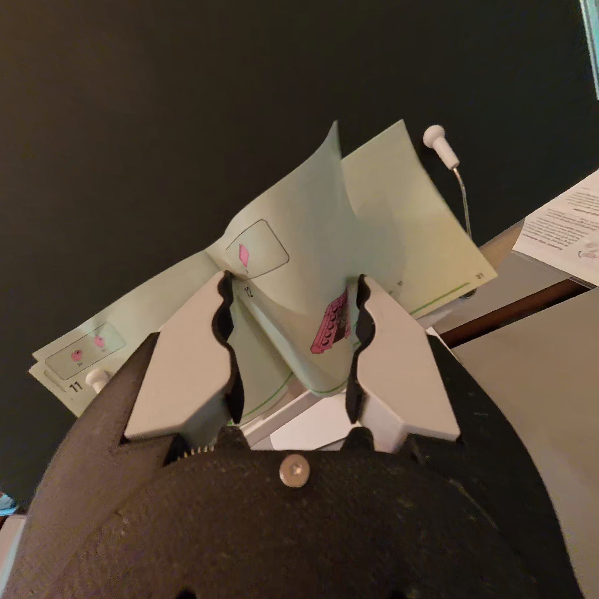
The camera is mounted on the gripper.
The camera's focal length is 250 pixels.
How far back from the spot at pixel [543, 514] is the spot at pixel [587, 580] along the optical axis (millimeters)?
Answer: 104 millimetres
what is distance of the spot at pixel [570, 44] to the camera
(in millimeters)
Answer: 135 millimetres
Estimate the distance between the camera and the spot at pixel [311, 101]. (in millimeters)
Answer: 127 millimetres
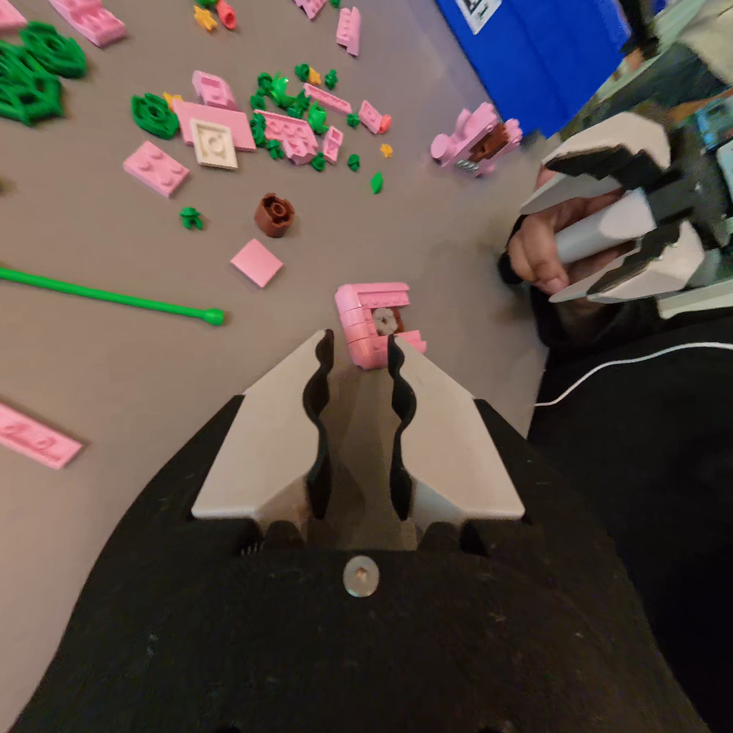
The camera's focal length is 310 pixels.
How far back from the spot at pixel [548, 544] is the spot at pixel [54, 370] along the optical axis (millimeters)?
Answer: 37 millimetres
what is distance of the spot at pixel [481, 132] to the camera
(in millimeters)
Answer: 230 millimetres
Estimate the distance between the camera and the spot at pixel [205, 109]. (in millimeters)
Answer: 137 millimetres
